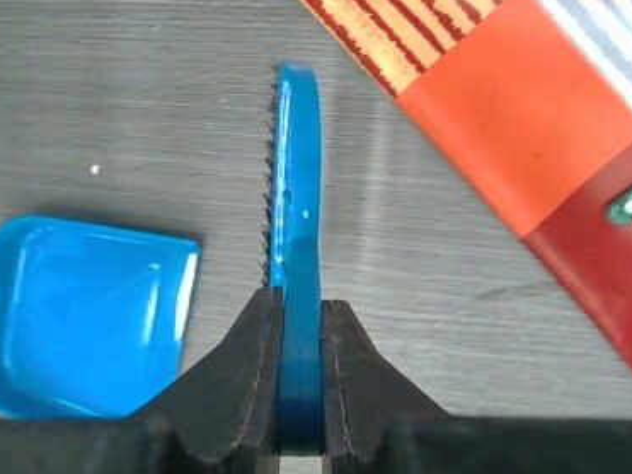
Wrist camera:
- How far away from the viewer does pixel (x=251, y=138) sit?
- 0.349 metres
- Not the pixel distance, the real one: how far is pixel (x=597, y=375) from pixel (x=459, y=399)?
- 0.070 metres
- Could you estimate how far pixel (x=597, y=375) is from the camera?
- 0.334 metres
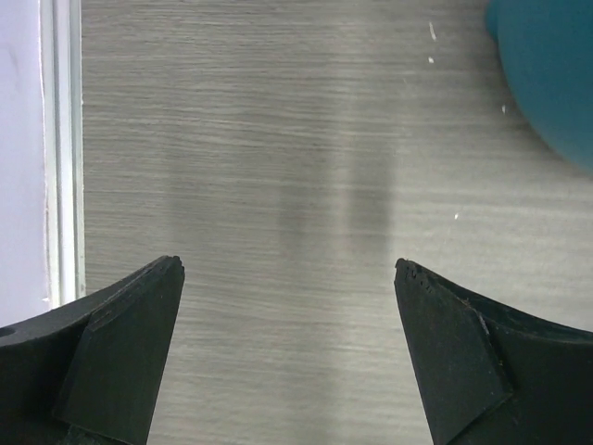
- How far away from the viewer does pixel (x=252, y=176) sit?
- 0.253 metres
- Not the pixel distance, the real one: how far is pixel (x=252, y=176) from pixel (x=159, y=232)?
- 0.081 metres
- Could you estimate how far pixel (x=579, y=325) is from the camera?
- 0.236 metres
